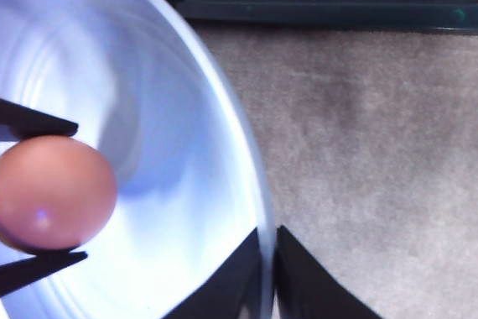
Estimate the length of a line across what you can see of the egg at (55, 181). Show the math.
Physical size ≈ 4.4 cm
Endpoints: (55, 136), (55, 249)
Size in the image = 249 - 136 = 113 px
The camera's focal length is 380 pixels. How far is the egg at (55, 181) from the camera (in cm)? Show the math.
Depth = focal length · physical size / size in the image = 380 · 4.4 / 113 = 14.8 cm
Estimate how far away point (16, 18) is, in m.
0.16
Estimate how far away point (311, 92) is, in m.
0.20
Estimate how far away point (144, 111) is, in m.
0.16
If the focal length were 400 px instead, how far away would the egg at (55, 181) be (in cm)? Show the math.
Depth = focal length · physical size / size in the image = 400 · 4.4 / 113 = 15.6 cm
